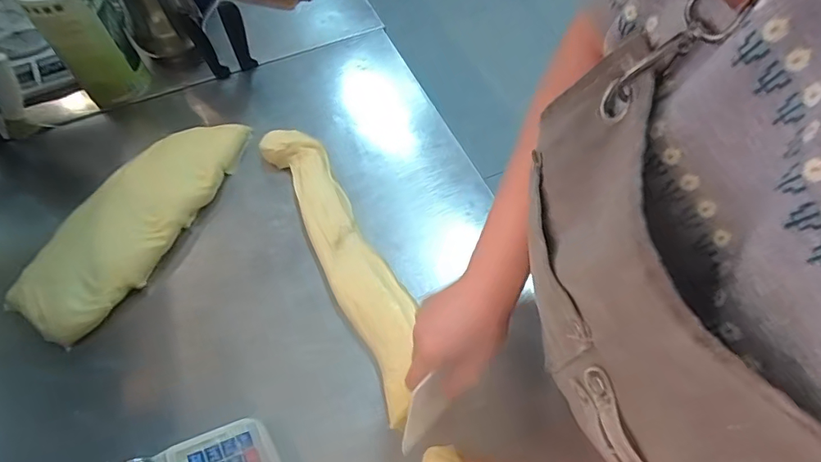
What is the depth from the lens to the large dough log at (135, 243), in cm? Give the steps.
Opposite edges: (224, 124), (46, 340)
Actual span across the line of sight ≈ 37.3 cm
Span in the image = sqrt((224 - 46)^2 + (340 - 124)^2) = 280 px
Focal length ≈ 490 px
Depth = focal length * actual span / span in the image = 490 * 37.3 / 280 = 65.3 cm
